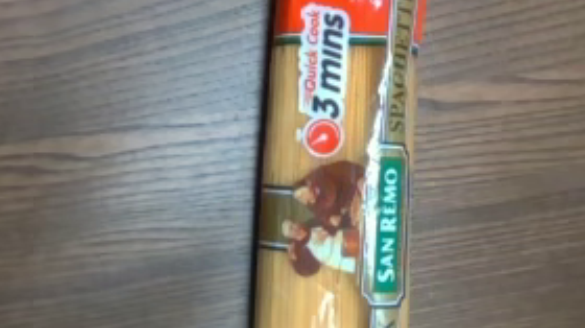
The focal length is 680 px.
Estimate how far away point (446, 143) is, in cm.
39.1
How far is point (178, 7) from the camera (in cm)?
35.5
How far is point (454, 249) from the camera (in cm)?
39.3
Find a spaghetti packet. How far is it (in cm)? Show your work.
Location: (331, 291)
Opposite edges: (259, 214), (407, 227)
Span in the image = sqrt((407 - 259)**2 + (227 - 214)**2) = 149 px
Physical span ~ 7.4 cm
Distance = focal length * physical span / span in the image = 680 * 7.4 / 149 = 33.8 cm
